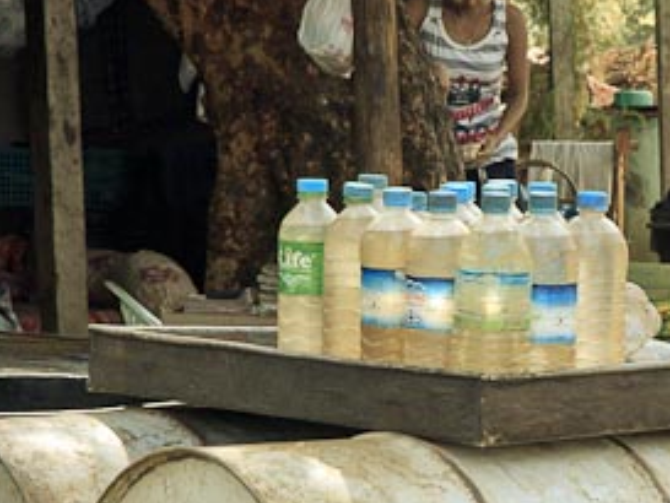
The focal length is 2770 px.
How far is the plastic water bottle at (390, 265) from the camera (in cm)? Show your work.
Opposite edges: (392, 186), (377, 361)
True span: about 26.1 cm
Span in pixels = sqrt((392 - 377)^2 + (361 - 186)^2) = 176 px
Distance = focal length * true span / span in pixels = 2770 * 26.1 / 176 = 410.8 cm
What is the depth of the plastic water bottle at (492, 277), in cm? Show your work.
Opposite edges: (495, 181), (490, 373)
True span: about 27.8 cm
Span in pixels = sqrt((495 - 490)^2 + (373 - 181)^2) = 192 px
Distance = focal length * true span / span in pixels = 2770 * 27.8 / 192 = 401.1 cm
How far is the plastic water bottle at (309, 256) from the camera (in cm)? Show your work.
Opposite edges: (310, 177), (294, 354)
True span: about 27.2 cm
Span in pixels = sqrt((310 - 294)^2 + (354 - 177)^2) = 178 px
Distance = focal length * true span / span in pixels = 2770 * 27.2 / 178 = 423.3 cm
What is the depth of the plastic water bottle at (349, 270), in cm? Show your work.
Opposite edges: (356, 181), (335, 358)
True span: about 27.0 cm
Span in pixels = sqrt((356 - 335)^2 + (358 - 181)^2) = 178 px
Distance = focal length * true span / span in pixels = 2770 * 27.0 / 178 = 420.2 cm
